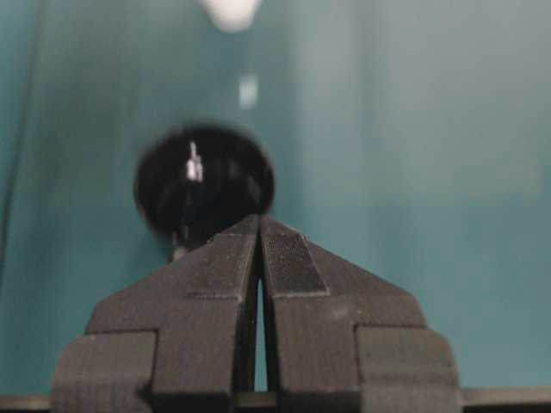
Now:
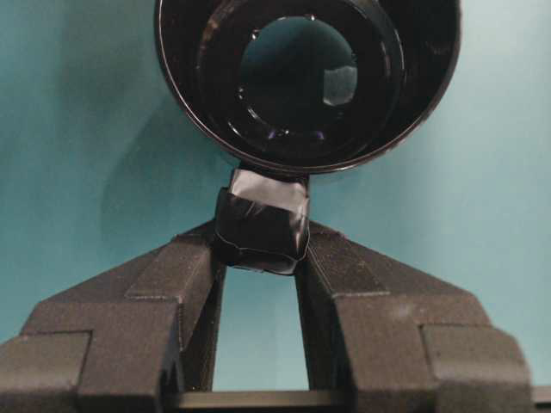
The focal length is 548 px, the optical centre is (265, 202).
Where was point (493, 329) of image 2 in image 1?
moved
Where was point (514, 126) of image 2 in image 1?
[343, 93]
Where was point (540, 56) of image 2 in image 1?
[352, 60]
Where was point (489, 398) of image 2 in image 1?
on the gripper
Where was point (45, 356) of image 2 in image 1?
on the gripper
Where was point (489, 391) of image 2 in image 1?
on the gripper
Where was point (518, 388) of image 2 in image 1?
on the gripper
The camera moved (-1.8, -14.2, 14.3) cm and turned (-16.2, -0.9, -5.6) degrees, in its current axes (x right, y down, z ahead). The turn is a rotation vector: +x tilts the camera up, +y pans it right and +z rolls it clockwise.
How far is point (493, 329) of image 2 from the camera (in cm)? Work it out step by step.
Match in image 1: it moved, so can't triangulate
Estimated depth ≈ 9.1 cm
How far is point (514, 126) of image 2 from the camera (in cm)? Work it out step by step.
Match in image 1: (343, 93)
Lens distortion: small
Without the rotation = (343, 93) rotated by (16.2, 0.9, 5.6) degrees = (380, -73)
Disparity in y = -73 - 126 = -199 px
Pixels from centre = -73 - 202 = -275 px
Depth = (focal length · move down - pixels from centre · move ahead) / disparity = (548 · (-14.2) - (-275) · 14.3) / (-199) = (-7781.6 - (-3932.5)) / (-199) = -3849.1 / (-199) = 19.3 cm
